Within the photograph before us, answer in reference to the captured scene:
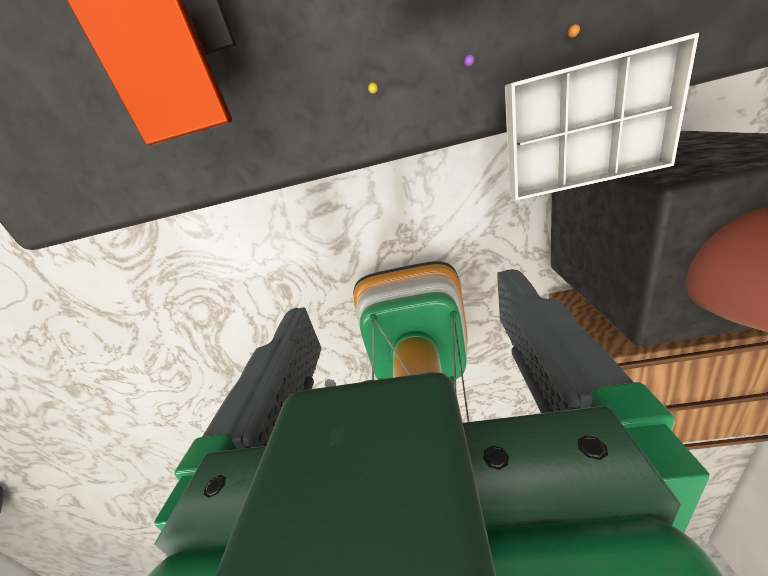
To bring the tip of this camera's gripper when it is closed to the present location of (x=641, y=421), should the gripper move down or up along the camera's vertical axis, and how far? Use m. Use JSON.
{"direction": "down", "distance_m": 0.017}

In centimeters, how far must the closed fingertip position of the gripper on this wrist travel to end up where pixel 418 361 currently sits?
89.7

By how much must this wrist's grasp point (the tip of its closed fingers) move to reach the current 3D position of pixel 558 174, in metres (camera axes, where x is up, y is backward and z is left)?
(0.170, -0.272, -0.233)

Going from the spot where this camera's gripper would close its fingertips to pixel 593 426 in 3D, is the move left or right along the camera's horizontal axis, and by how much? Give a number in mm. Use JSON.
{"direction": "right", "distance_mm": 32}

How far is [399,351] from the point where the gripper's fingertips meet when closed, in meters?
0.97

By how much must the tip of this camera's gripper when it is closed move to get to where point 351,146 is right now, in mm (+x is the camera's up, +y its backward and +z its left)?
(224, -305, 58)

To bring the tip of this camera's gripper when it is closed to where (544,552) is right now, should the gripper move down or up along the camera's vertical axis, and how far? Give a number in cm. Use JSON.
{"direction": "down", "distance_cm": 2.7}

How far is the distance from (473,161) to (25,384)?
105.52 inches

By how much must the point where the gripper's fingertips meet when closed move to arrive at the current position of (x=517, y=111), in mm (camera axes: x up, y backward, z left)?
(239, -238, -162)

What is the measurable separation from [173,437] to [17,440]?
1065 mm

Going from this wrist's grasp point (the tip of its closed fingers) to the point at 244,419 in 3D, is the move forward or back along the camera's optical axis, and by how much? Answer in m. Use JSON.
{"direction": "back", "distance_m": 0.059}

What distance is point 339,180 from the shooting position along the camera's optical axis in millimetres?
1196

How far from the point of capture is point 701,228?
0.70 meters

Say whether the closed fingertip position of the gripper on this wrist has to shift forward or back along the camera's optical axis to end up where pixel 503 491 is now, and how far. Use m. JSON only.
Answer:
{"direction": "back", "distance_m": 0.102}

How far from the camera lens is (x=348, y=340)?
1565mm

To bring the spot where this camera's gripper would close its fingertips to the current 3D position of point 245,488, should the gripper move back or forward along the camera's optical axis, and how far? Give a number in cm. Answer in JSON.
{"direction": "back", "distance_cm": 9.1}

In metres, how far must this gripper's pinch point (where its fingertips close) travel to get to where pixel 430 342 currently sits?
1.01

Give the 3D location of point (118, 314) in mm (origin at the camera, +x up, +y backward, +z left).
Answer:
(-131, -1525, 1311)

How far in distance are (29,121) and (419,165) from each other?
3.245ft

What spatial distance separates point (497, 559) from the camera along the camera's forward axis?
0.05 meters
